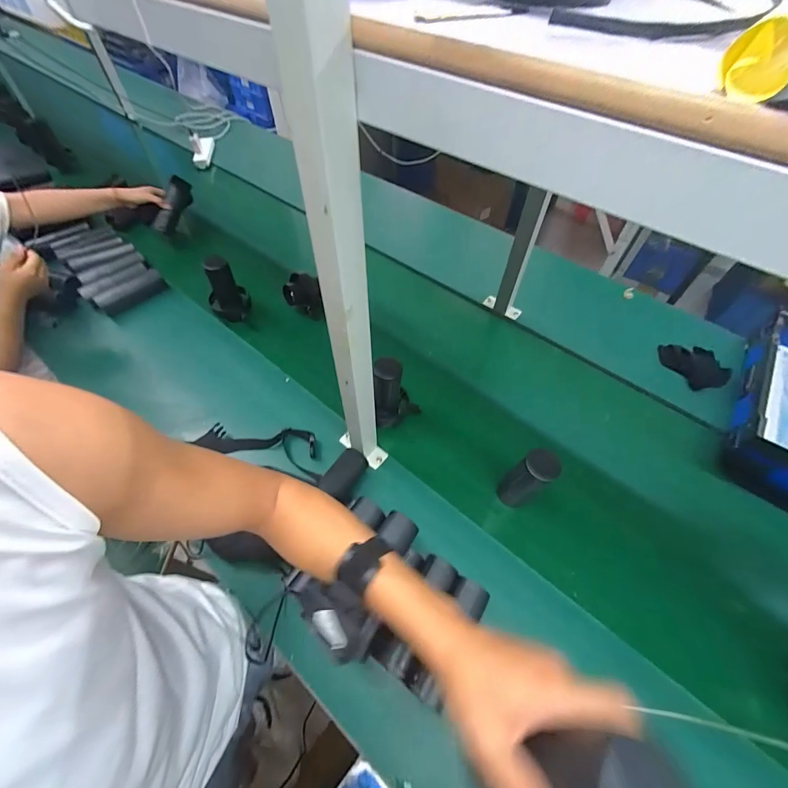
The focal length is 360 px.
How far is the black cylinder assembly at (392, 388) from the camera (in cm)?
71.8
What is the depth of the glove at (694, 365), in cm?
83.9
